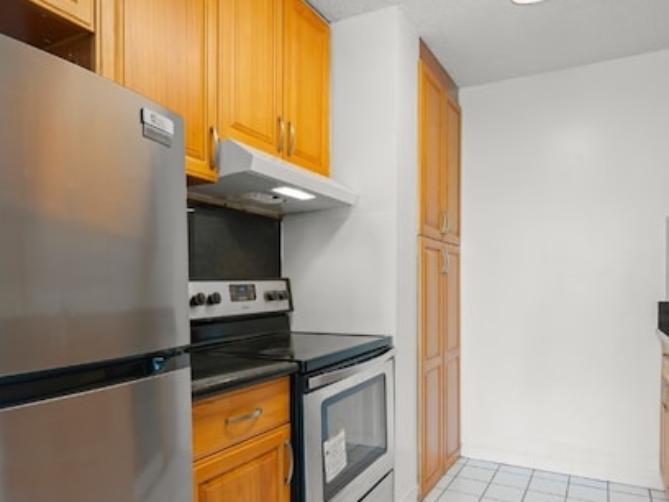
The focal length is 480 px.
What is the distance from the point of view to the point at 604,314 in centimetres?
259

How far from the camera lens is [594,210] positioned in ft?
8.74

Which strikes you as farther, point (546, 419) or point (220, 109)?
point (546, 419)

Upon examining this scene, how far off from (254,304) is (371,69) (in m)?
1.19

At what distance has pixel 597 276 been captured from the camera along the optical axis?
2.63 m

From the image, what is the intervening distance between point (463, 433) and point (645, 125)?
2068 mm

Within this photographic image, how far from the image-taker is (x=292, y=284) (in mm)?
2330

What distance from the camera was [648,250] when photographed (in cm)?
253

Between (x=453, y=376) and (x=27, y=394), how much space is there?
2.43 meters

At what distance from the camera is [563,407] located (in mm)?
2658

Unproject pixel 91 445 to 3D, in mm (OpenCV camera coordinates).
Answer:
(-393, 317, 767)

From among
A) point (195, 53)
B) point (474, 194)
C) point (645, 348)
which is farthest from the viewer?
point (474, 194)

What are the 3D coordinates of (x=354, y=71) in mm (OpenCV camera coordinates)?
(102, -826, 2281)

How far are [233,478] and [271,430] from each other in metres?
0.18

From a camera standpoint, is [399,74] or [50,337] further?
[399,74]

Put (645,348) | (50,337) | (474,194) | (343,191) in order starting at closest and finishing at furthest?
1. (50,337)
2. (343,191)
3. (645,348)
4. (474,194)

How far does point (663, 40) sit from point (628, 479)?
91.8 inches

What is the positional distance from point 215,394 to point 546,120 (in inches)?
99.4

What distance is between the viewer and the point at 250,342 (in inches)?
78.4

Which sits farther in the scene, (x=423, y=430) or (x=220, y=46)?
(x=423, y=430)

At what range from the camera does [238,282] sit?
79.7 inches

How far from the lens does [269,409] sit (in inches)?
54.1

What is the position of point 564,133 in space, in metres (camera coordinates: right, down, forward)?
(1.35, -0.67, 2.77)
